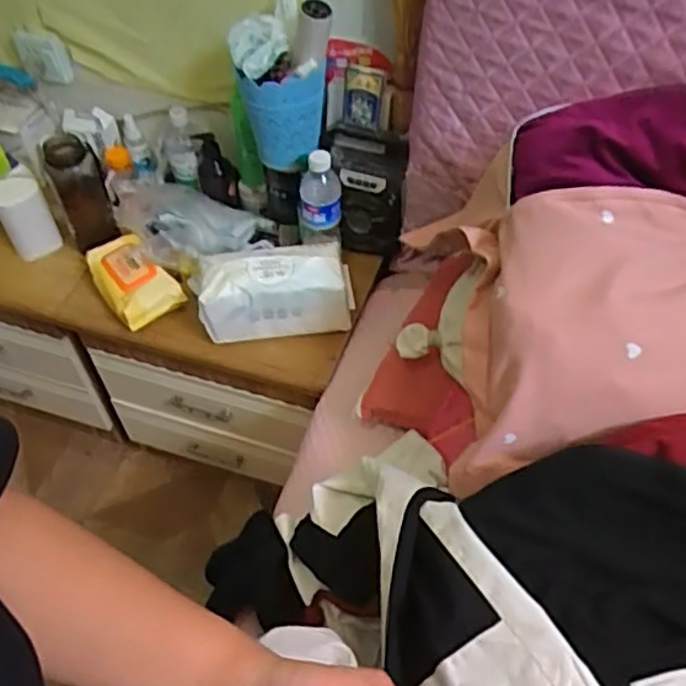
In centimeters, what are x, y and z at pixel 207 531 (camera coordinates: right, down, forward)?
(-25.3, 35.1, 130.1)

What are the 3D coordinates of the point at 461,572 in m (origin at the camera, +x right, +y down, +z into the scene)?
(0.103, 0.199, 0.607)

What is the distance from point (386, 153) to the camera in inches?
42.17

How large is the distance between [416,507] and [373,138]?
23.81 inches

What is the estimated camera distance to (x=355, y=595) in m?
0.710

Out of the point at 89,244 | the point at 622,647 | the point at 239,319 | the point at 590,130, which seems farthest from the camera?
the point at 89,244

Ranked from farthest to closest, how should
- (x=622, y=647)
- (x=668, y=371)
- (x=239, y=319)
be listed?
(x=239, y=319)
(x=668, y=371)
(x=622, y=647)

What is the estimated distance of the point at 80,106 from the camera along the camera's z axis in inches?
50.46

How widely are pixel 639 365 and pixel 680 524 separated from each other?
0.142 m

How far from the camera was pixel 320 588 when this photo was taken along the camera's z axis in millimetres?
758

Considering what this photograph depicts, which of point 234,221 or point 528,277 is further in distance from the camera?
point 234,221

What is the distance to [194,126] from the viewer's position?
47.87 inches

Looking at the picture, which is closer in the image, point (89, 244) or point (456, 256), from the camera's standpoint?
point (456, 256)

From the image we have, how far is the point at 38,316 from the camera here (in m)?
1.162

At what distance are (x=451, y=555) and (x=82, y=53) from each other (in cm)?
107.0

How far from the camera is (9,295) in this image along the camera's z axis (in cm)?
116.6

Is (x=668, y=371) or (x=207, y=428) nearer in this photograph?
(x=668, y=371)

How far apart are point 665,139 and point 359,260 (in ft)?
1.887

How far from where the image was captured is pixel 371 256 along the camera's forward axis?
119.2 centimetres

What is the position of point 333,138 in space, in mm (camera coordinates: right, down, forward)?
(-14, -319, 1089)

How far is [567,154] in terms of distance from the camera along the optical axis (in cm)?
72.0

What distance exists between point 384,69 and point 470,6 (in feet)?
0.613

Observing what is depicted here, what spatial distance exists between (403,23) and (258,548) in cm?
70.6
